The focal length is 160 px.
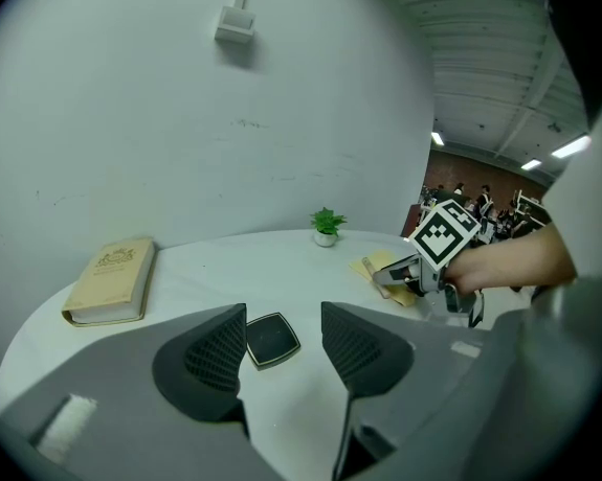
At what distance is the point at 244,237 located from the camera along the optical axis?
452mm

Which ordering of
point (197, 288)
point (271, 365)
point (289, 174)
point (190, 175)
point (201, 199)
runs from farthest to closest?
point (289, 174) > point (201, 199) > point (190, 175) > point (197, 288) > point (271, 365)

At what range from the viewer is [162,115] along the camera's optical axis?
0.207 meters

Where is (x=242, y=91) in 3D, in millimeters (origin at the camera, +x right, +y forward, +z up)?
(-139, 281, 375)

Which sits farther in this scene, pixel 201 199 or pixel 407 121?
pixel 407 121

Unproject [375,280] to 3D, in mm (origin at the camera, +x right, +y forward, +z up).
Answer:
(153, 309, -83)

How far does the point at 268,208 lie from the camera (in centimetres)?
48.9

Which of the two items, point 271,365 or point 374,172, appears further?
point 374,172

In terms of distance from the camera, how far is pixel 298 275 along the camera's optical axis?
13.43 inches

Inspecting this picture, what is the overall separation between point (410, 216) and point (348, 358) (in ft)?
6.424

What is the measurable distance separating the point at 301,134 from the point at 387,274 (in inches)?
18.06

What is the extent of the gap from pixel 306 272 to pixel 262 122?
408 mm

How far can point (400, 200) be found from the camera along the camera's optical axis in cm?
116.8

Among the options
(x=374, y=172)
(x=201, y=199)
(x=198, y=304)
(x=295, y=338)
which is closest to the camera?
(x=295, y=338)

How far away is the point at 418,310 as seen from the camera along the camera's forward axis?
0.906 feet

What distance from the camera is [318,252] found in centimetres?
43.3

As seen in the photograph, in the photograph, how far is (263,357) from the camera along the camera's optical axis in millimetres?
169

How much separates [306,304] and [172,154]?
437 millimetres

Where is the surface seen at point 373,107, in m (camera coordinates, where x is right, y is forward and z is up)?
(0.353, 0.566, 0.613)

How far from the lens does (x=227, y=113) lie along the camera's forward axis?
11.49 inches

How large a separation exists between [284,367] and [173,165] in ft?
1.480

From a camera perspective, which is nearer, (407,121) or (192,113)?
(192,113)

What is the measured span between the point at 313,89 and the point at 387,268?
557mm
